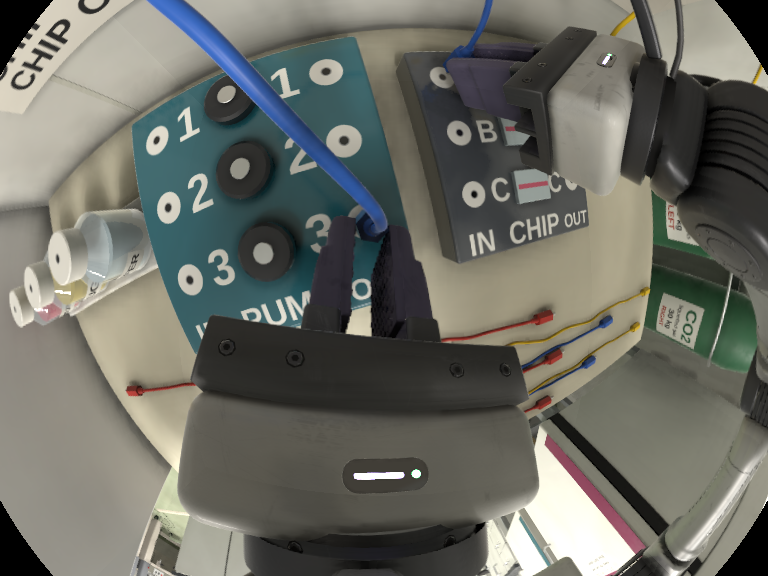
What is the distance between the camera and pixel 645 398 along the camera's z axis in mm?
516

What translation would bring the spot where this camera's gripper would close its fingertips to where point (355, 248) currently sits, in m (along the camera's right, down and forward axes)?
(-0.007, -0.005, 0.025)

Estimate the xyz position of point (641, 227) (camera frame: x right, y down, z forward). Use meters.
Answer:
(0.429, -0.101, 0.283)

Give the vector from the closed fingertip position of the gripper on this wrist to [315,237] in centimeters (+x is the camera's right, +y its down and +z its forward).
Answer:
(-3.0, -1.1, 1.9)

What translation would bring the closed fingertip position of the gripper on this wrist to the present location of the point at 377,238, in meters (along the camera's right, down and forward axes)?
(0.007, -0.003, -0.015)

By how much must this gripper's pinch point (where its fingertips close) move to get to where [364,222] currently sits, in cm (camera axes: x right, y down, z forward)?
(0.1, -1.0, -1.8)

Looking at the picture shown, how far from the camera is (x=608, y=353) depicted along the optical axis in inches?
13.32

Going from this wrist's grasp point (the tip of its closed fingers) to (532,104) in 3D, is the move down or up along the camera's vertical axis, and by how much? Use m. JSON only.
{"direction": "up", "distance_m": 0.058}

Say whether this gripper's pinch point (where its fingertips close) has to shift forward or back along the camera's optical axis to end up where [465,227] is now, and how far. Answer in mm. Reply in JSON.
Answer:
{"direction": "forward", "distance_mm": 64}

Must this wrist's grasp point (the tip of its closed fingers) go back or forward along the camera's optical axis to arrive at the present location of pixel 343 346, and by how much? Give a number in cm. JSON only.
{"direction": "back", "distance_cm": 6.4}

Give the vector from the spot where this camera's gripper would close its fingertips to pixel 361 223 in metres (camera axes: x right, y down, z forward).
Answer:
(0.000, -0.009, -0.018)

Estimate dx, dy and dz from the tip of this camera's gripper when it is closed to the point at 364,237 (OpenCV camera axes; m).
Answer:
(0.001, -0.003, -0.016)

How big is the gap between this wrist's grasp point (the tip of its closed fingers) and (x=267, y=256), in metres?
0.054

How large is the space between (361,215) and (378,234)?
1.6 centimetres

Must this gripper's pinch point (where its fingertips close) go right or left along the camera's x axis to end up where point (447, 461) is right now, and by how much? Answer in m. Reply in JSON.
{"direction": "right", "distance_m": 0.025}

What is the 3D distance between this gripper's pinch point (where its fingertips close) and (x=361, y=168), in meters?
0.052

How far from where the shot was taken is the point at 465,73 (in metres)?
0.118

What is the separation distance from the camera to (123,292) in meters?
0.183
